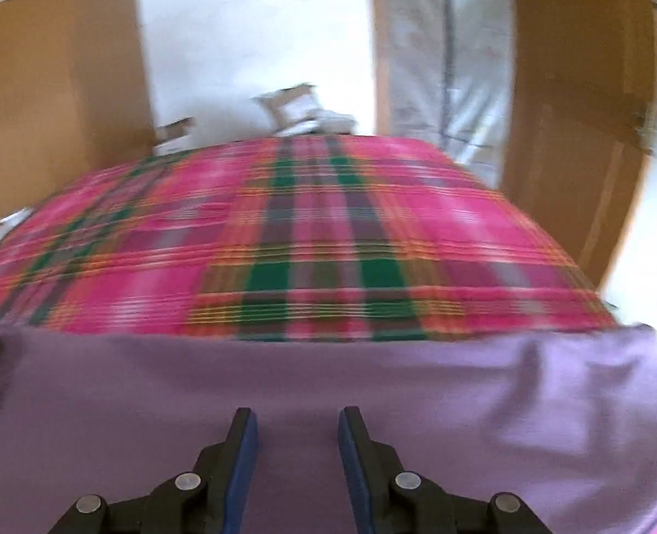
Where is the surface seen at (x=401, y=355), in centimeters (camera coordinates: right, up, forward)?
(3.6, -4.2, 15.7)

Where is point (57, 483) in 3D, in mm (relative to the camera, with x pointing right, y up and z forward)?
(-123, -92, 91)

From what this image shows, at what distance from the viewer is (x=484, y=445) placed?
117mm

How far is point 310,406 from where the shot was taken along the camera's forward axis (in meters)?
0.134

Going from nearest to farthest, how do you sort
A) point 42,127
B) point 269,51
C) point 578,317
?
1. point 578,317
2. point 42,127
3. point 269,51

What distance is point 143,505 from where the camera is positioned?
0.058 meters

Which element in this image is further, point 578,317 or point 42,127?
point 42,127

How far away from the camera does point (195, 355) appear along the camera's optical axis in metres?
0.155

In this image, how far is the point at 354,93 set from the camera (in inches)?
51.85

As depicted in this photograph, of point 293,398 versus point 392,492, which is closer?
point 392,492

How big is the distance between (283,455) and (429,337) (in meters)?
0.105

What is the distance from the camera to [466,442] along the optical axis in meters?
0.119

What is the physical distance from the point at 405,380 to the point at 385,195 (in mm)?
246

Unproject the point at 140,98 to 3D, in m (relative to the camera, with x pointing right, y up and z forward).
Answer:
(-0.739, 0.742, 1.118)

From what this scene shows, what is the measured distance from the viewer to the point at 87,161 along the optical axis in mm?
825

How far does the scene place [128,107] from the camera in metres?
1.021

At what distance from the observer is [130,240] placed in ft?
0.962

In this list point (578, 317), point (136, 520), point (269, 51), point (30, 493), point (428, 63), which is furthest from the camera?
point (428, 63)

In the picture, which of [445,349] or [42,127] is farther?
[42,127]

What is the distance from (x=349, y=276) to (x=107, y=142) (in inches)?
42.87

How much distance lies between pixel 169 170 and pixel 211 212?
9.28 inches

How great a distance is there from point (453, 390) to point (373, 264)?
120mm

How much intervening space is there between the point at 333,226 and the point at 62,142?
3.355 ft
